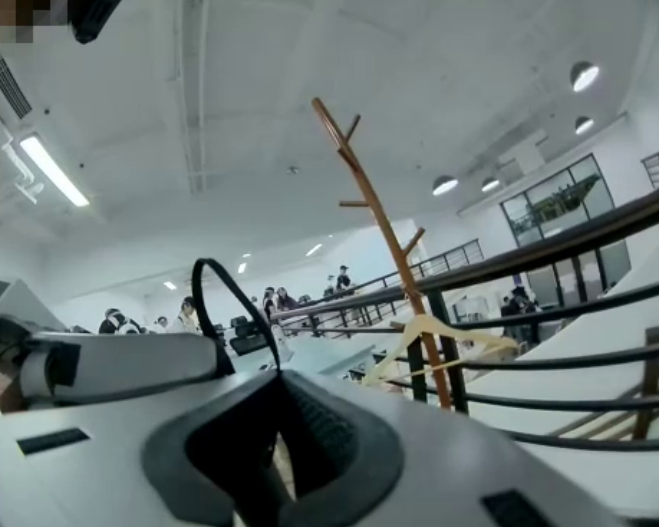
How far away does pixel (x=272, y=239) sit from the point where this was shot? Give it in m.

3.59

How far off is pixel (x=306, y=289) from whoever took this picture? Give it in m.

5.35

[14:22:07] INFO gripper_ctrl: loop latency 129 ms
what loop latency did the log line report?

129 ms

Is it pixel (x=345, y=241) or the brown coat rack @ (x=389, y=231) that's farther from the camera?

pixel (x=345, y=241)

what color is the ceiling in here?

the ceiling is white.

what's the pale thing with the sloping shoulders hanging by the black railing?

a clothes hanger

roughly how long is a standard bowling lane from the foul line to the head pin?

it's about 60 feet, or roughly 18.3 meters.

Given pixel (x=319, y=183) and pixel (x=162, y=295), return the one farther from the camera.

pixel (x=162, y=295)

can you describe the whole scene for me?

it's a bright, high-ceilinged indoor space with white walls and lots of lights, seen from a low tilted angle. grey and black equipment fills the foreground, with a wooden coat stand and a curved dark railing behind it. several people are gathered in the background, and there are big dark-framed windows on the right.

